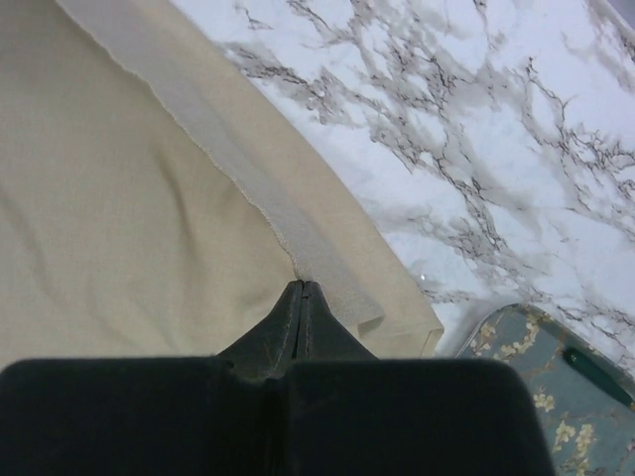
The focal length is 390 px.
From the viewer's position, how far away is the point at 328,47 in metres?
0.32

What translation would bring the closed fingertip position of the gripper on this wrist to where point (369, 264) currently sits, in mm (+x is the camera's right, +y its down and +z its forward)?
(48, 1, 180)

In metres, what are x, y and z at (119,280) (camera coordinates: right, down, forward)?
(-0.165, 0.033, 0.318)

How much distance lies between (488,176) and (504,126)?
0.05m

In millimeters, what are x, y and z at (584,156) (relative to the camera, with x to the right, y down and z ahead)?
(248, -79, 361)

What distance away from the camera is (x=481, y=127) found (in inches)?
13.63

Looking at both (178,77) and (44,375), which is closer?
(44,375)

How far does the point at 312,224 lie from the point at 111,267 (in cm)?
16.7

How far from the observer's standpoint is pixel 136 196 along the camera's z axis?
1.032 feet

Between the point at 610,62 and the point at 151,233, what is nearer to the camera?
the point at 151,233

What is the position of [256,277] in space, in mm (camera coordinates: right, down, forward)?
(-53, 31, 326)

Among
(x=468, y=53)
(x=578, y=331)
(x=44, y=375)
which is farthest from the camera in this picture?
(x=578, y=331)

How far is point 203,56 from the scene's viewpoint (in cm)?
30.7

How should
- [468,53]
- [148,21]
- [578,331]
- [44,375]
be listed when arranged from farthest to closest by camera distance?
[578,331]
[468,53]
[148,21]
[44,375]

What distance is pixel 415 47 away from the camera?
0.33 metres

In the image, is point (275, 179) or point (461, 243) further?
point (461, 243)

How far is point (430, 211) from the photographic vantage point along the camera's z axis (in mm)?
346

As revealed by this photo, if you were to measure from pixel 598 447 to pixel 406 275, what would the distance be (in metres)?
0.27

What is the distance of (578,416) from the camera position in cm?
37.5

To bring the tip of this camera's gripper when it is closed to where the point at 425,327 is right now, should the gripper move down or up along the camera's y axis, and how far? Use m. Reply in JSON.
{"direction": "down", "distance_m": 0.057}

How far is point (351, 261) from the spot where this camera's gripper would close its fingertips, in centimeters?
18.1

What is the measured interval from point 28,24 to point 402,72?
29.7 cm

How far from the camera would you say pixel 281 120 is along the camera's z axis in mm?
315

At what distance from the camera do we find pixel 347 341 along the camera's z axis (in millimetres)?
89

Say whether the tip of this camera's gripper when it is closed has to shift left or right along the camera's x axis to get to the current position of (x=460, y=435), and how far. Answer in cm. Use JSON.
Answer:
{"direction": "right", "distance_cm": 1.7}

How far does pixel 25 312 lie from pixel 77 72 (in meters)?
0.20

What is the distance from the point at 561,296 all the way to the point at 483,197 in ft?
0.41
